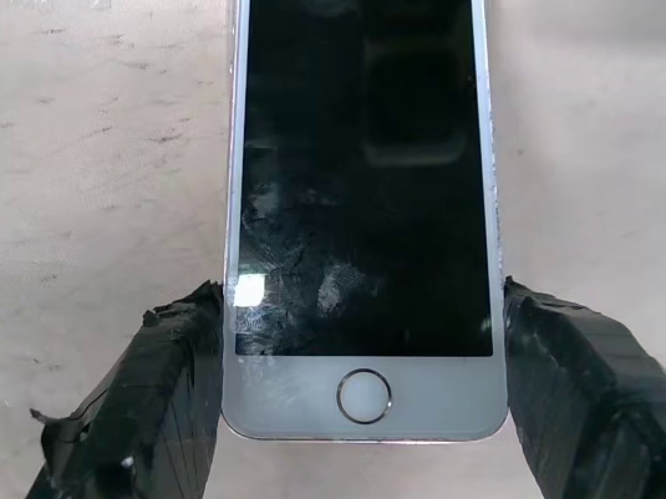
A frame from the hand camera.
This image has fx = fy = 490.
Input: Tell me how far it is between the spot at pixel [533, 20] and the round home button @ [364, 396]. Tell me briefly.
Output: Close to 3.7 inches.
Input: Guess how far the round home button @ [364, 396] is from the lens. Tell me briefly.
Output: 3.6 inches, roughly.
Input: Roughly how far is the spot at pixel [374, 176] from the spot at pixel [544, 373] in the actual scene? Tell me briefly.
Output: They're about 1.9 inches apart.
